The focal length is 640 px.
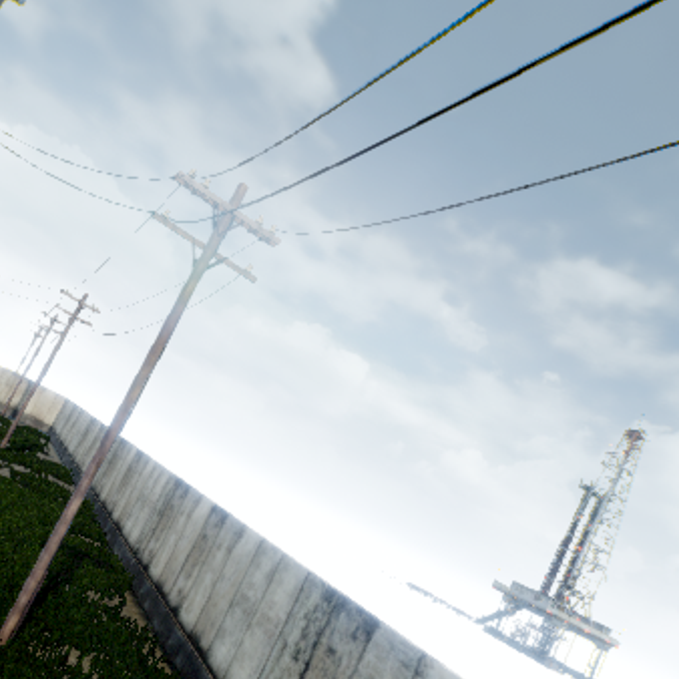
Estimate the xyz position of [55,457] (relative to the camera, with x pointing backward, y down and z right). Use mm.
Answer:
(-43171, 8459, -20131)

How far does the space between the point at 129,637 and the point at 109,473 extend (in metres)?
15.9

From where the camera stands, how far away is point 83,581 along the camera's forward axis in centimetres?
1645

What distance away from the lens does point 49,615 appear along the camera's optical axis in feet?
42.8

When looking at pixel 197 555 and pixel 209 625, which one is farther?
pixel 197 555

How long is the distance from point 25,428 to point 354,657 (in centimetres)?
4755

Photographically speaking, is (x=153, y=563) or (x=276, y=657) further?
(x=153, y=563)

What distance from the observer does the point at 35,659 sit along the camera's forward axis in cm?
1050

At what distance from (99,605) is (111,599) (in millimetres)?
1513

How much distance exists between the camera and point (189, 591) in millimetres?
15540

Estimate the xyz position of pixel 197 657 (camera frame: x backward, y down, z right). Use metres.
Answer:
(-13.39, 7.15, -3.17)

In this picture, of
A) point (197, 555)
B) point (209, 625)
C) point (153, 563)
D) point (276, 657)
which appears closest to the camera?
point (276, 657)

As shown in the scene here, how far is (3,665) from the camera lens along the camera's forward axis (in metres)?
9.68

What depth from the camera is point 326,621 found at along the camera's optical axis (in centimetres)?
1067

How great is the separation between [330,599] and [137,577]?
413 inches

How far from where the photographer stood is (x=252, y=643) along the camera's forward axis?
1209cm

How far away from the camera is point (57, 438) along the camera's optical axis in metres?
48.4

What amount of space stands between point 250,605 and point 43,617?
443 centimetres

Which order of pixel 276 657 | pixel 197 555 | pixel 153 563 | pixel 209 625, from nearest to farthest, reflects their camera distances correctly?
pixel 276 657
pixel 209 625
pixel 197 555
pixel 153 563

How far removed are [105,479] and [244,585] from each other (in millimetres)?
17851

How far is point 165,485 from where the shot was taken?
2138 centimetres

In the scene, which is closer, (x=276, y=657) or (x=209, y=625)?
(x=276, y=657)

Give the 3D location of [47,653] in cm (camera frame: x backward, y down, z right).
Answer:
(-1167, 626, -580)
